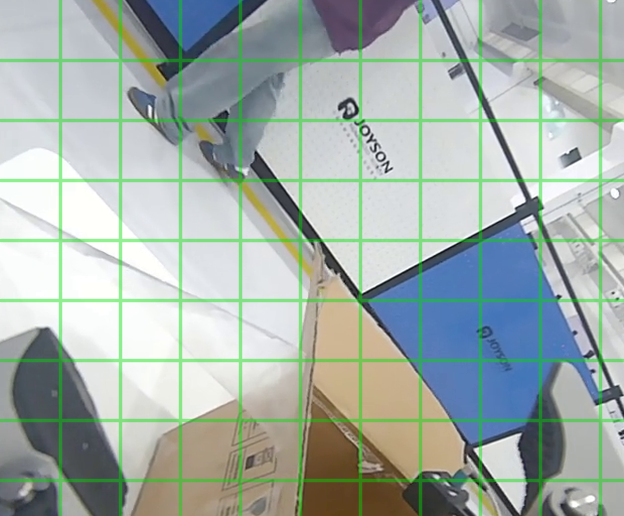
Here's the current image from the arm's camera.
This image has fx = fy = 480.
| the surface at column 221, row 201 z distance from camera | 2.19 m |
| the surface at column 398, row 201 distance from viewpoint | 2.53 m |
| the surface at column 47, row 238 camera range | 0.44 m |
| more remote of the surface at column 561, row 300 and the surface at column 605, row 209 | The surface at column 605, row 209 |
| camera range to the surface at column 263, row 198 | 2.57 m |
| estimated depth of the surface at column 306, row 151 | 2.44 m |
